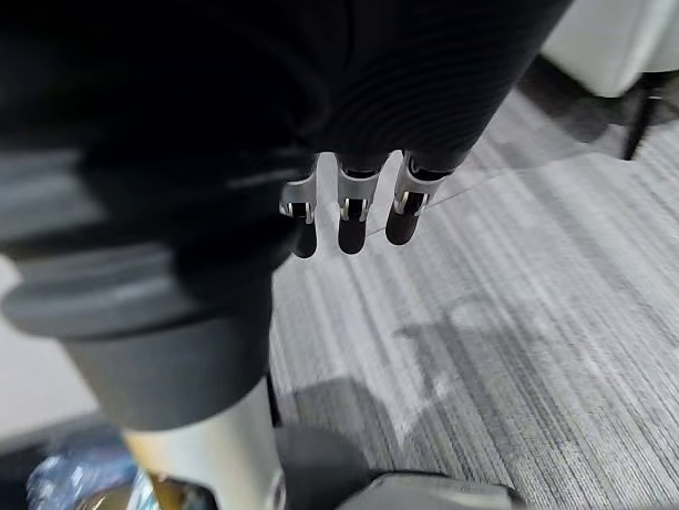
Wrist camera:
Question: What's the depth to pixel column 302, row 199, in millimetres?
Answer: 144 mm

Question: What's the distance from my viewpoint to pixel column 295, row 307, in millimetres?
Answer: 635 mm

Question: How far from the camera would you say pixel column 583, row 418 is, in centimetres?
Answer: 43.5 cm

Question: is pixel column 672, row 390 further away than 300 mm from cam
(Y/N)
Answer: Y

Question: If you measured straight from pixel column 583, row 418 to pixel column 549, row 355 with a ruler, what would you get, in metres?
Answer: 0.085 m

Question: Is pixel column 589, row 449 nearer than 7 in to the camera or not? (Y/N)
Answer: N

